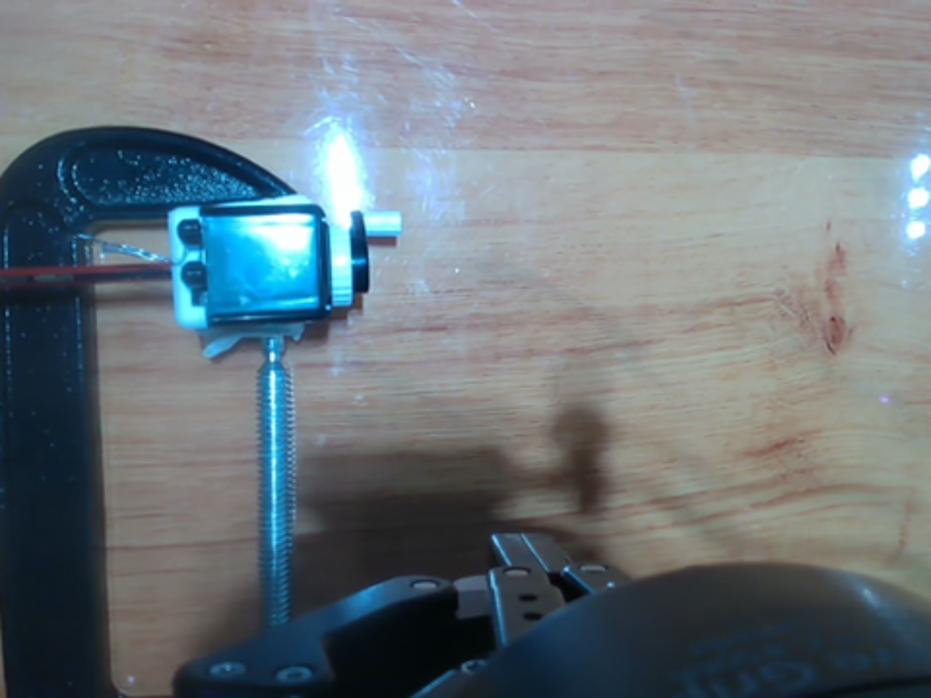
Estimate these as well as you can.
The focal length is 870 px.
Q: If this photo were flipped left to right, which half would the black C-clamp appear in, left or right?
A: right
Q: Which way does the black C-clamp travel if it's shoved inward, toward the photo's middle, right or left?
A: right
